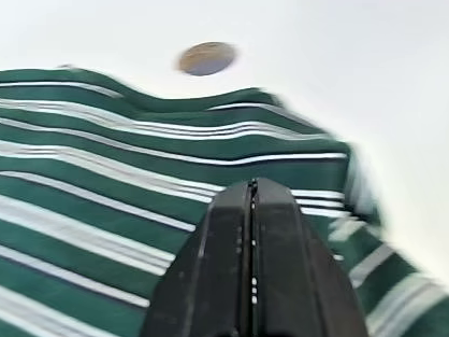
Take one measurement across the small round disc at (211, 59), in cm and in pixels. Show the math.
True size ≈ 5.0 cm
Edges: (178, 59), (235, 59)
Size in pixels = 235 - 178 = 57 px
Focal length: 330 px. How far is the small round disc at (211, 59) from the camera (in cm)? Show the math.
Depth = focal length · true size / size in pixels = 330 · 5.0 / 57 = 28.9 cm
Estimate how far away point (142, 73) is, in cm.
26.5
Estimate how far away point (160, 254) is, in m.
0.154
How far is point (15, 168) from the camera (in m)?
0.195
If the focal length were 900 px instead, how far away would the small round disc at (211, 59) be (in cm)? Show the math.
Depth = focal length · true size / size in pixels = 900 · 5.0 / 57 = 78.9 cm
